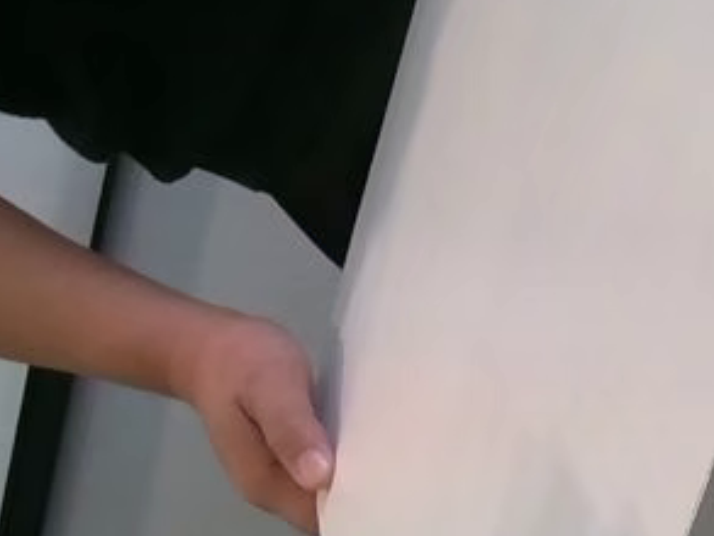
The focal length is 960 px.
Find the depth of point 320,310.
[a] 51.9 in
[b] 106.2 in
[a]
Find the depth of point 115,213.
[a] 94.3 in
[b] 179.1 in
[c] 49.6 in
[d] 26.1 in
[c]
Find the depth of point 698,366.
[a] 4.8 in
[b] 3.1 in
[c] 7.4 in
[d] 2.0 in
[a]
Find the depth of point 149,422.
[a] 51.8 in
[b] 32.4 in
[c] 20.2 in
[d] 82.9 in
[a]
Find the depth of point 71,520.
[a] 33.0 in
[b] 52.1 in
[b]
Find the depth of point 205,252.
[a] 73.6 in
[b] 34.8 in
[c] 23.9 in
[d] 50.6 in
[d]
